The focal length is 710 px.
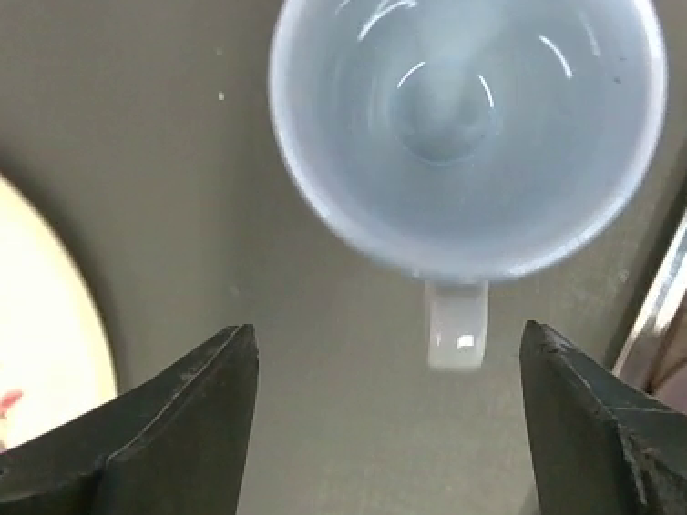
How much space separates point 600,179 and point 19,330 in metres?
0.20

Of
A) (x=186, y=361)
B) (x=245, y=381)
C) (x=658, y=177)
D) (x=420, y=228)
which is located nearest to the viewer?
(x=186, y=361)

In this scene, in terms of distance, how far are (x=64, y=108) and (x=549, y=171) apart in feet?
0.56

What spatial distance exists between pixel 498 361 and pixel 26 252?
16.9 cm

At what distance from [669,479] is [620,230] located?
0.19 meters

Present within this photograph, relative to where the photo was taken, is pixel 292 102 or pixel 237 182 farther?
pixel 237 182

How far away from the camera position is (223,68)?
0.815 ft

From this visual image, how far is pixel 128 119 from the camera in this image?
0.827 feet

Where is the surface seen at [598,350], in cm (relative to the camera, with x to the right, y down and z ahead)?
(9.2, 3.3, 25.2)

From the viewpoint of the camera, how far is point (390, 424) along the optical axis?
25.9cm

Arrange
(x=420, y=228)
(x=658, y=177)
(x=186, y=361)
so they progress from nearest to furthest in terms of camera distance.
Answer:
1. (x=186, y=361)
2. (x=420, y=228)
3. (x=658, y=177)

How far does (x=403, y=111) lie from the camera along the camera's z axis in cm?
22.8

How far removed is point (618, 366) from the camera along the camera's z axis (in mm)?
246

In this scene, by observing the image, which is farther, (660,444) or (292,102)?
(292,102)

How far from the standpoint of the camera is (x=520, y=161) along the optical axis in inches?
7.56

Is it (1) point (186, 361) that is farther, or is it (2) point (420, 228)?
(2) point (420, 228)

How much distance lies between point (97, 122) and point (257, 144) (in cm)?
5.7

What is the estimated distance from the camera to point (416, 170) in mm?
230

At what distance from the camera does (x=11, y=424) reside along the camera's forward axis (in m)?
0.26

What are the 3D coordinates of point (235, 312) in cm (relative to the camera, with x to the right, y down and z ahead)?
(-3.8, 2.0, 25.8)

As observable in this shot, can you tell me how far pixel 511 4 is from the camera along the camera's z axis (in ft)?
0.52

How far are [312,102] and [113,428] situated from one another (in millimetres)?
87

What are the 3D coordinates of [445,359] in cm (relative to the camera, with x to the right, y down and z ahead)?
(2.5, 2.5, 17.4)
